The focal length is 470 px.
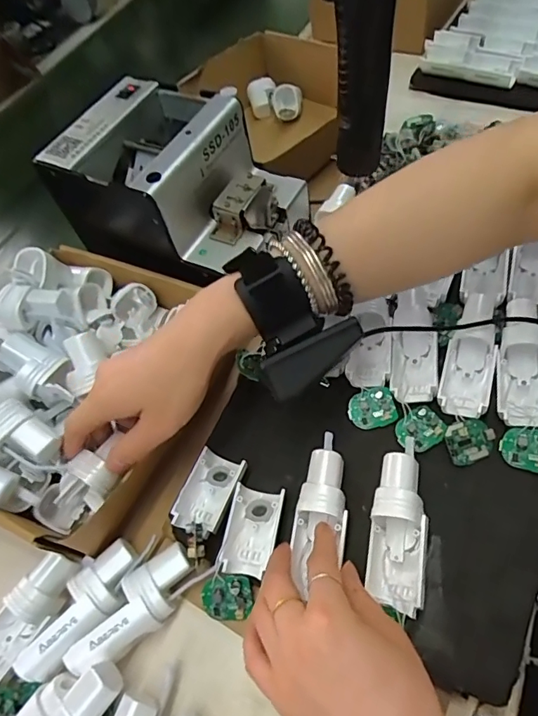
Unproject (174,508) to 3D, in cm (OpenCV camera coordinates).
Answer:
(-6.6, 10.5, 33.0)

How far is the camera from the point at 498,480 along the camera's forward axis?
32.4cm

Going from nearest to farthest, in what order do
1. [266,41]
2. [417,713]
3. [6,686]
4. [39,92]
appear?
1. [417,713]
2. [6,686]
3. [266,41]
4. [39,92]

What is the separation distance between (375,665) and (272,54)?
25.60 inches

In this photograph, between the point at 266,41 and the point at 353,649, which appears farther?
the point at 266,41

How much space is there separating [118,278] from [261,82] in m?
0.361

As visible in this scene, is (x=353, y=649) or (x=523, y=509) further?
(x=523, y=509)

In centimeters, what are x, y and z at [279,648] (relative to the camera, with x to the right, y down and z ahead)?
(0.5, 15.1, 24.5)

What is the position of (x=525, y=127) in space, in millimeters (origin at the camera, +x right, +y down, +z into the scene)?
(142, -128, 262)

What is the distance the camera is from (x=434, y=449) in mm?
338

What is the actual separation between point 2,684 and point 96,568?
3.41 inches

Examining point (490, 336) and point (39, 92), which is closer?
point (490, 336)

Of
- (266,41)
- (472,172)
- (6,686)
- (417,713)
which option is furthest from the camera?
(266,41)

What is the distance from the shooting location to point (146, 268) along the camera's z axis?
404 millimetres

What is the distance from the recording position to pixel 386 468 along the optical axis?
308mm

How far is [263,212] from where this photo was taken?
1.302ft

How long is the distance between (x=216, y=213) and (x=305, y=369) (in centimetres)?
17.0

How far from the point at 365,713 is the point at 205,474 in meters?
0.182

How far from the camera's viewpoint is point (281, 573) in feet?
0.894

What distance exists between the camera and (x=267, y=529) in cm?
32.6

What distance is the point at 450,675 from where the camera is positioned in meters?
0.276

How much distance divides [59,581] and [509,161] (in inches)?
15.19

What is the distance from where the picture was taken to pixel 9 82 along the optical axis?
80.4 cm
